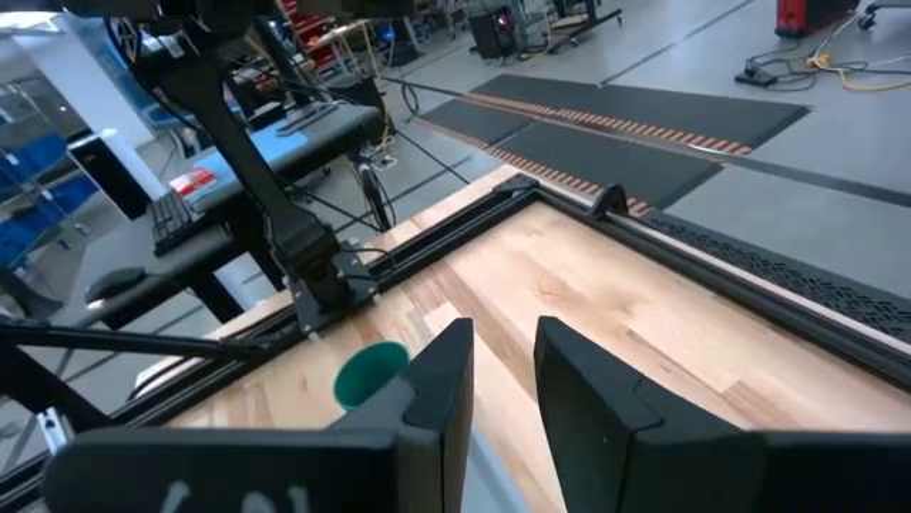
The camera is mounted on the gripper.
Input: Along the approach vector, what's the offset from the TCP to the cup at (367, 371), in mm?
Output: around 308 mm
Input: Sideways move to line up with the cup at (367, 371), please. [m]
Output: 0.107 m left
